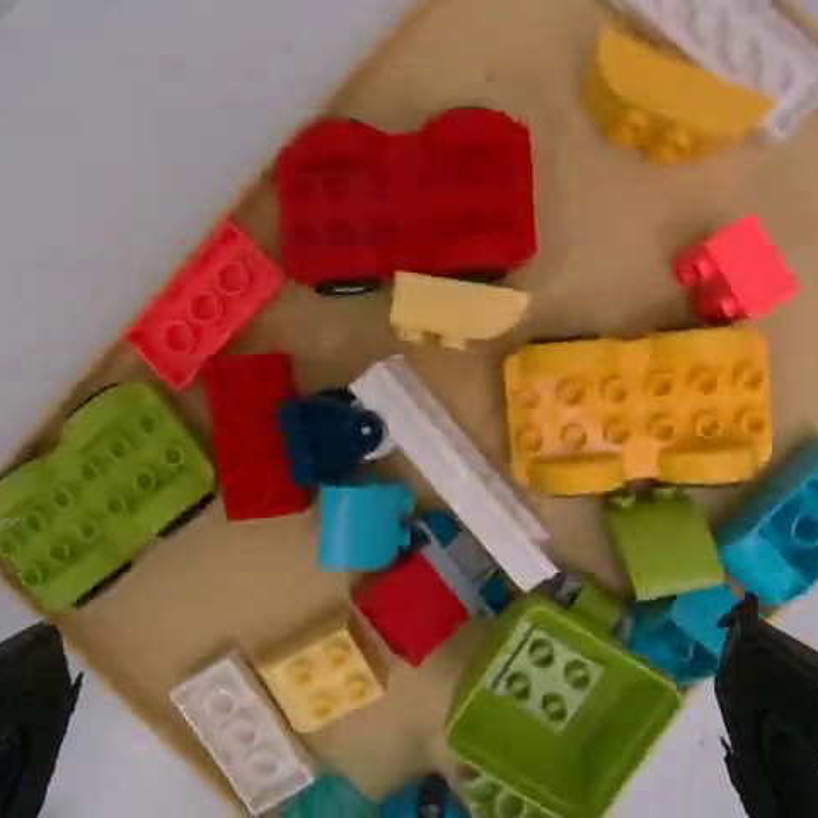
Sweeping across the image from its right edge, which of the red car or the small green block at 667,542 would the gripper draw level with first?
The small green block.

In a y-up frame laid over the photo, is the y component of the offset vector from the cream wedge toward the small green block at 667,542 negative or positive?
Negative.

Does the right side of the frame lie nearer to the curved yellow block at 667,94 than the left side does?
Yes.

If a cover slid in from the right edge of the image, would the small green block at 667,542 be hidden before or after the white bar?
Before.

If someone named the wrong side of the cream wedge for the curved yellow block at 667,94 from the camera's view, which side would the error say: left or right?
Left.

